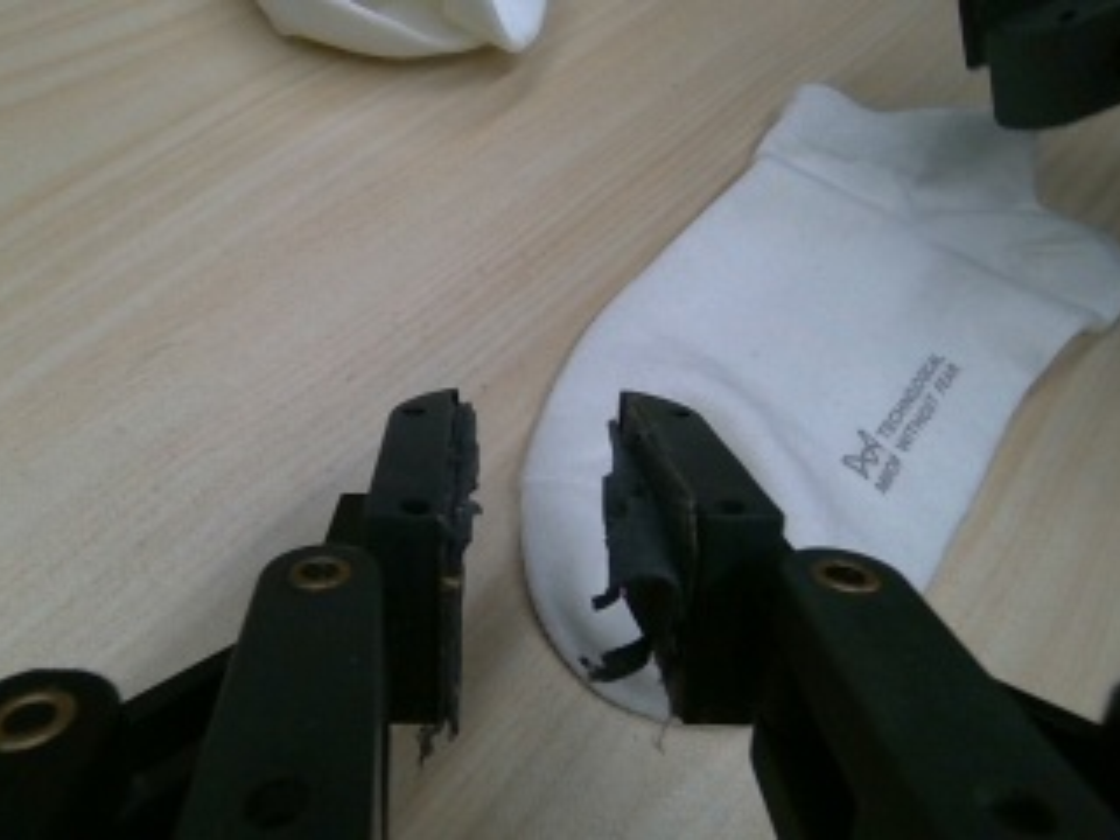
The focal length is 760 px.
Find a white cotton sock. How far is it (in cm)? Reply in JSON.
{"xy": [855, 313], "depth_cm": 17.4}
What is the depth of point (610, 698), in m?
0.122
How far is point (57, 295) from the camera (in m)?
0.142
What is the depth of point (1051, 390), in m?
0.173
